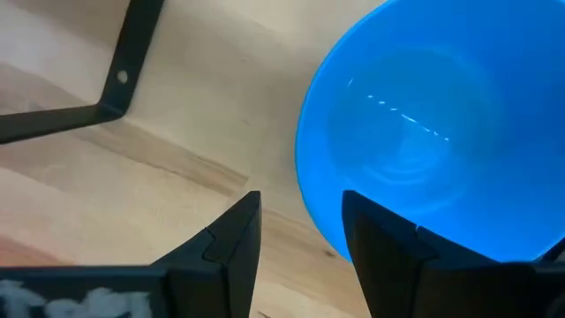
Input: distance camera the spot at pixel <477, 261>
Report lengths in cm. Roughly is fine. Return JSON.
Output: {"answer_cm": 6}
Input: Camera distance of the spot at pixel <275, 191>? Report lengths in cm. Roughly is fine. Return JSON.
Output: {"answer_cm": 16}
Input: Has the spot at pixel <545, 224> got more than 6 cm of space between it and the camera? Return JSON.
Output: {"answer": true}
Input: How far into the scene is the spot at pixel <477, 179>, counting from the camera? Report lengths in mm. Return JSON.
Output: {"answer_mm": 153}
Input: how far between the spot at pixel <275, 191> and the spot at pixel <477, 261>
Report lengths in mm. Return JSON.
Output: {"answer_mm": 113}
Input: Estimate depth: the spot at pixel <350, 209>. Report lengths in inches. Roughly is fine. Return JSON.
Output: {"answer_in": 4}
